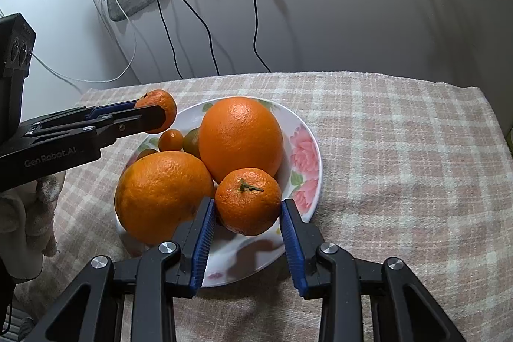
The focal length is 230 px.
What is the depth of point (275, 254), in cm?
12.2
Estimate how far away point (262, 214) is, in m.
0.11
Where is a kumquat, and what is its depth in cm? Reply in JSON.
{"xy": [171, 140], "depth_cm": 20.5}
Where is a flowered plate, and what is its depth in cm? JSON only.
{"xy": [312, 150], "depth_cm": 16.6}
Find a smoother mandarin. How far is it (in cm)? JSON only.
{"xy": [248, 201], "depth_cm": 10.9}
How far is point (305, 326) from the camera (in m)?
0.11
